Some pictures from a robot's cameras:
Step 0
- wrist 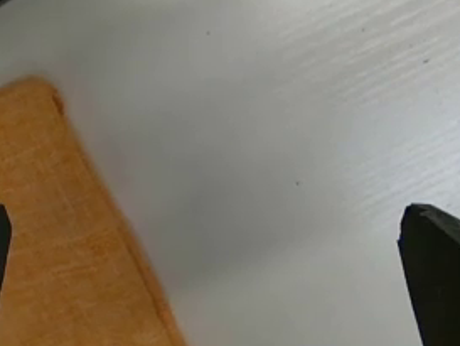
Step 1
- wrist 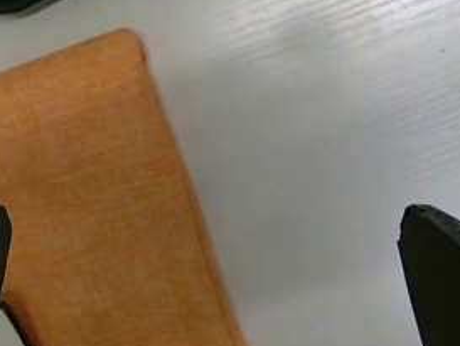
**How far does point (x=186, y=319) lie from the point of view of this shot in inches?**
14.6

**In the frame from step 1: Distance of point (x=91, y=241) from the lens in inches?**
14.4

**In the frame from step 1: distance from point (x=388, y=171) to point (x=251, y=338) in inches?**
4.7

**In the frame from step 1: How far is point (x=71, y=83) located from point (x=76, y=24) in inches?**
1.5

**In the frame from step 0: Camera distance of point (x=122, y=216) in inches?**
11.5

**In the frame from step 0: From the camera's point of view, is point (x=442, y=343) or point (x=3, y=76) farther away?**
point (x=3, y=76)

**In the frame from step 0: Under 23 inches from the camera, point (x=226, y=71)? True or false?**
True.

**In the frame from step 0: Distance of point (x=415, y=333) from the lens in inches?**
12.6

